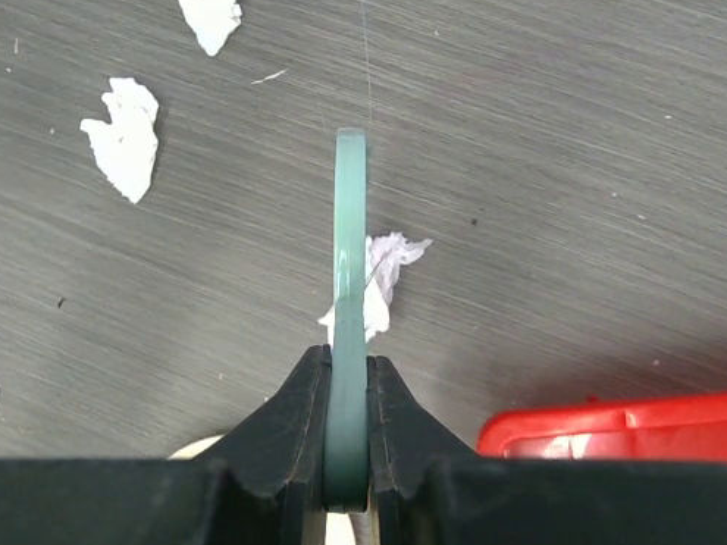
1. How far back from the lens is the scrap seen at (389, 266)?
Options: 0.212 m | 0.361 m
0.361 m
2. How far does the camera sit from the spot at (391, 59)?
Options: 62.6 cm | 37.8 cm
37.8 cm
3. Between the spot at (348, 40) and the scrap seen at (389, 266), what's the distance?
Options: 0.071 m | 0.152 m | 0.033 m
0.152 m
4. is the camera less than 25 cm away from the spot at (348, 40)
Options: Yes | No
No
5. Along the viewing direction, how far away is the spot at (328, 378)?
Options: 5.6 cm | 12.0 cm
12.0 cm
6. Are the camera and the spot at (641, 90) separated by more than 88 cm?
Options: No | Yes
No
